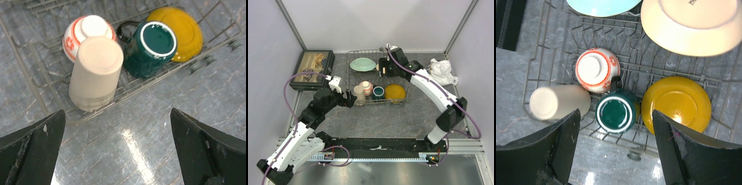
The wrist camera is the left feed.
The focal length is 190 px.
<question>Depth check: which is nearer the camera, the rack located at (28,71) or the cup located at (95,71)?</question>
<answer>the cup</answer>
<question>How wide is the cup located at (95,71) from the gripper's point of view? Use meters.</question>
<answer>0.067 m</answer>
